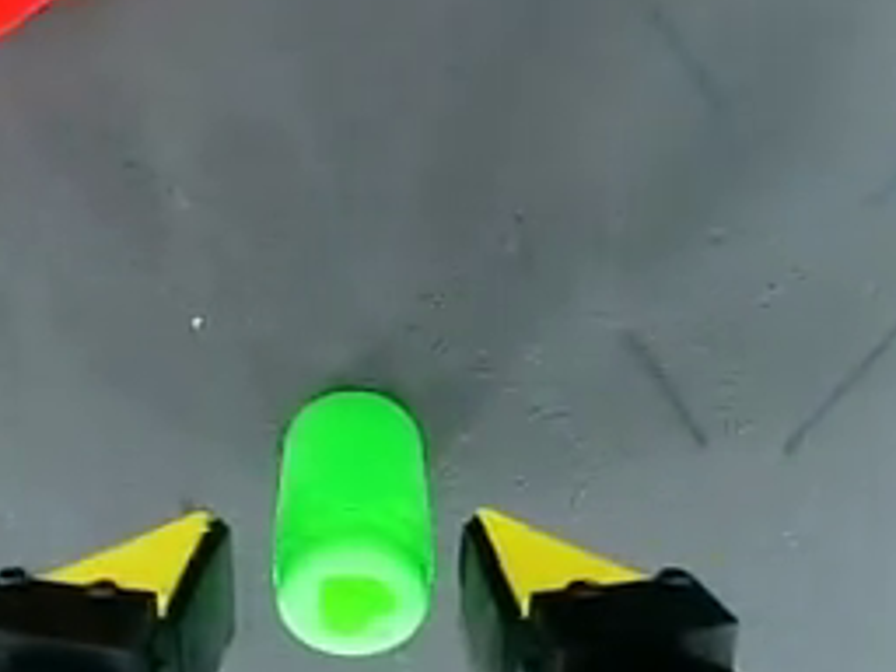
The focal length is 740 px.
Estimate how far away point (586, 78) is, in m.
0.138
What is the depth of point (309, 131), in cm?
13.9
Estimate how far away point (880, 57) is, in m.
0.136
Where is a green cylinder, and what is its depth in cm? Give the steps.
Position in the image: (351, 481)
Edge pixels: (278, 525), (428, 525)
Span in pixels = 428 − 278 = 150 px
Physical span ≈ 2.3 cm
Distance = focal length × physical span ÷ span in pixels = 740 × 2.3 ÷ 150 = 11.3 cm
